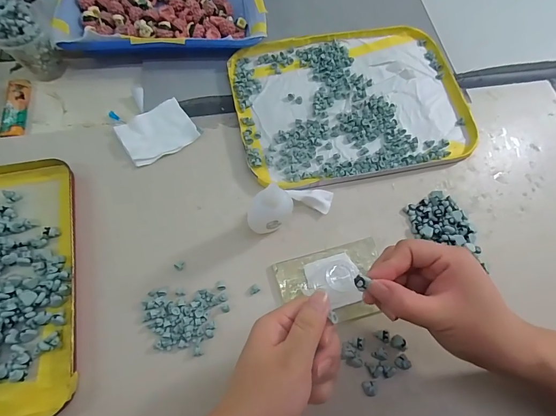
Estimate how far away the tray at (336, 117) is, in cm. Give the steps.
Opposite edges: (238, 123), (458, 85)
True size ≈ 27.2 cm
Apparent size = √((458 - 238)² + (123 - 85)²) = 223 px
Focal length ≈ 320 px
Distance from the camera = focal length · true size / apparent size = 320 · 27.2 / 223 = 39.0 cm
